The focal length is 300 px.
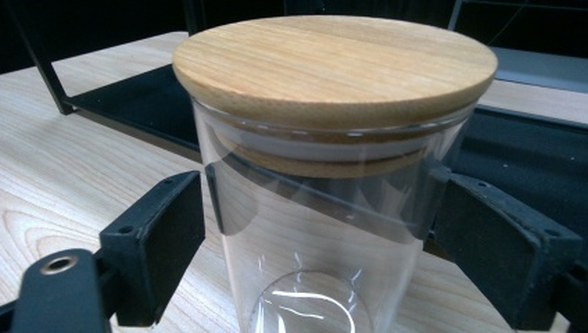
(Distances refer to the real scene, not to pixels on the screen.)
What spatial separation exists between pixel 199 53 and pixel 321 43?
0.027 meters

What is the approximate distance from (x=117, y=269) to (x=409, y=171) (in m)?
0.063

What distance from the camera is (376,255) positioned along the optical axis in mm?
69

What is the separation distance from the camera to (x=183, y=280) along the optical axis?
0.529 ft

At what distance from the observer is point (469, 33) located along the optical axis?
1694mm

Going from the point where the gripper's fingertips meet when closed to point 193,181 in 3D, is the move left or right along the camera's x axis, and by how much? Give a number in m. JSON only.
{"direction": "left", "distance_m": 0.038}

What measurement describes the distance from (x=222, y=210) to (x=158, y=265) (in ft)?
0.062

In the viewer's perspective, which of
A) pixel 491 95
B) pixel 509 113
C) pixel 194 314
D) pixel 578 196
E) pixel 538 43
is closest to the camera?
pixel 194 314

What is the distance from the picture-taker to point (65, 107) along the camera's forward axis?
318 millimetres

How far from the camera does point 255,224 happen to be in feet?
0.219

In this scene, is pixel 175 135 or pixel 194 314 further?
pixel 175 135

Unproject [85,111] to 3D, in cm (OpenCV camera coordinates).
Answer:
(-22.9, -6.0, 32.9)

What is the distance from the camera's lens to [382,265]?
7.2 cm

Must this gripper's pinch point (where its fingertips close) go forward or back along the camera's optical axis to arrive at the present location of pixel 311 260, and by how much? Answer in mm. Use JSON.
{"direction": "back", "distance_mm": 45}

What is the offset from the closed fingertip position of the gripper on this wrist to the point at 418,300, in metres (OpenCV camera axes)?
(0.055, 0.062, 0.041)

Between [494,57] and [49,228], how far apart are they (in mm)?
244

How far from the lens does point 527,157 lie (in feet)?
0.769

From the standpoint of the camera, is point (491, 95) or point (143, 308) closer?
point (143, 308)

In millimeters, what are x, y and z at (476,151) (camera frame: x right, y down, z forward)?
(146, -11, 240)

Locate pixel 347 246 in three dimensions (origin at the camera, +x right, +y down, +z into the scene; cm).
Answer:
(1.2, 1.7, 6.5)

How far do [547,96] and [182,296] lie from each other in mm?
458

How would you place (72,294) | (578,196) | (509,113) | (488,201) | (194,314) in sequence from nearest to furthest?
(72,294)
(488,201)
(194,314)
(578,196)
(509,113)

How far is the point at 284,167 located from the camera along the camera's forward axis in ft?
0.178

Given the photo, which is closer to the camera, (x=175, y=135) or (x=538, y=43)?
(x=175, y=135)

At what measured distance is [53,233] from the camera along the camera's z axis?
188mm

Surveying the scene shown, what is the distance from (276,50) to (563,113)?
1.342 feet

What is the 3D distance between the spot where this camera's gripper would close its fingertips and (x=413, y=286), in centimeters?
9.2
